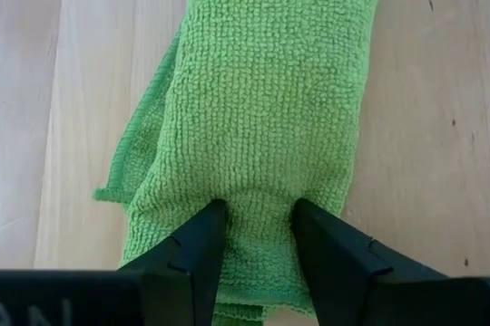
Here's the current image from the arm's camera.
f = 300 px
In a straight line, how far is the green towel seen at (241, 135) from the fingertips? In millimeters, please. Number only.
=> 34
